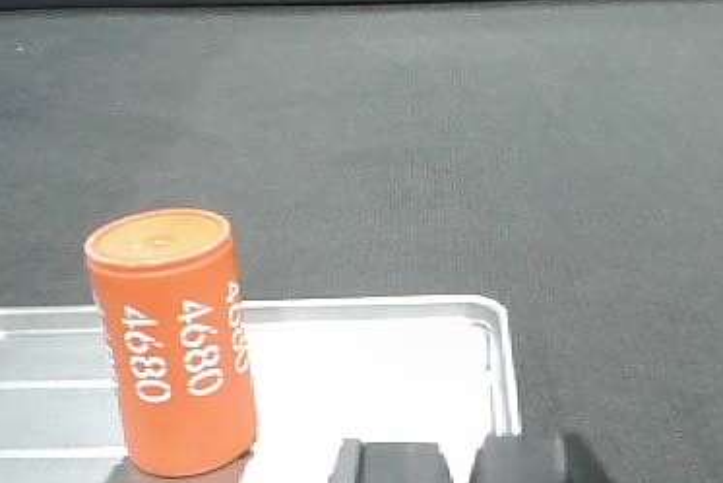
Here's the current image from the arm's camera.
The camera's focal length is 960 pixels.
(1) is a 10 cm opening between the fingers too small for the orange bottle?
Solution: no
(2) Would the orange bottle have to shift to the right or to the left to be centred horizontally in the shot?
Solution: right
